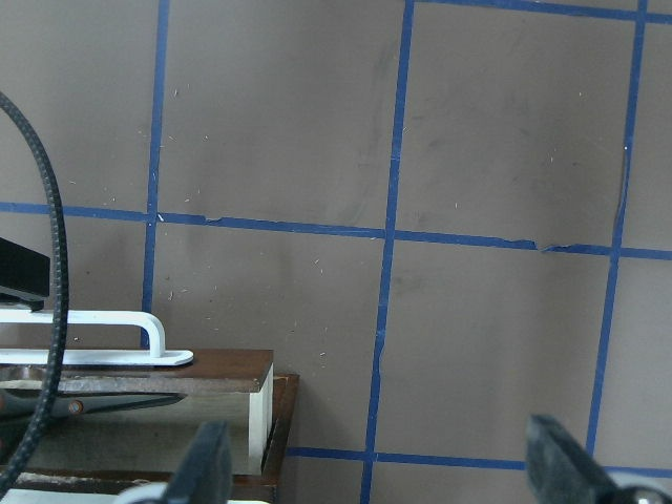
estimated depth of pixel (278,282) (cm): 50.7
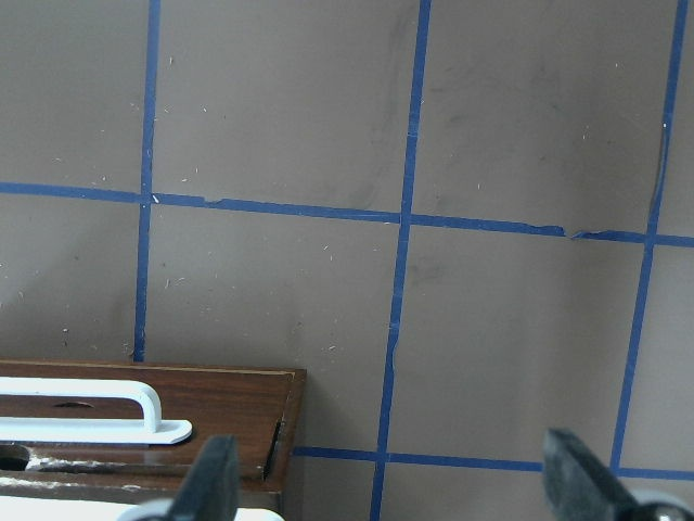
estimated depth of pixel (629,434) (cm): 50.9
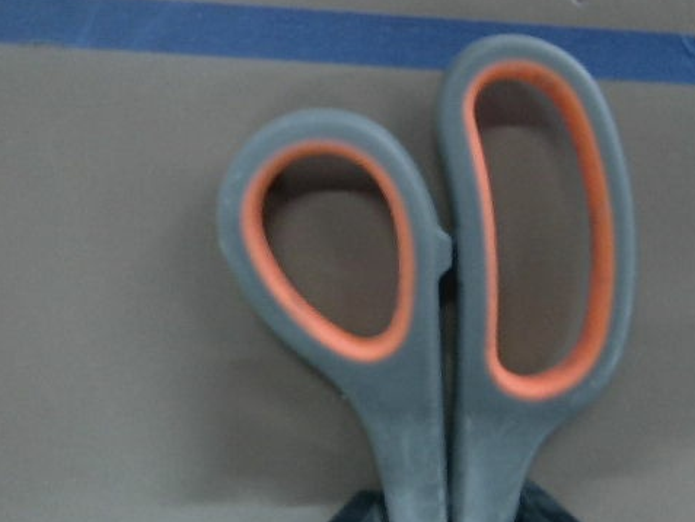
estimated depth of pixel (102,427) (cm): 14.1
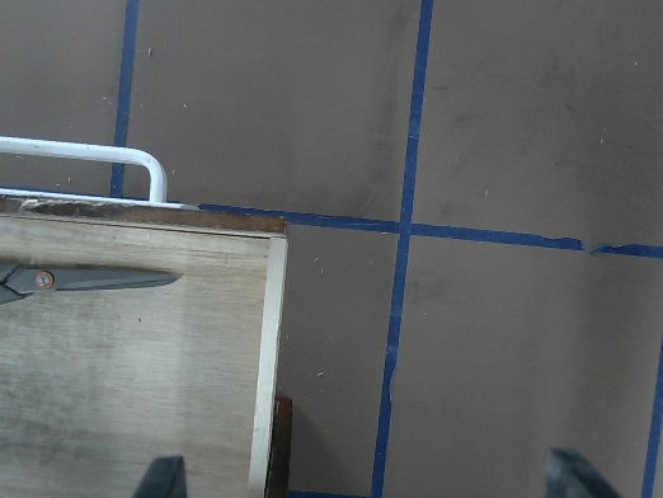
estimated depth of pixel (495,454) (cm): 51.6
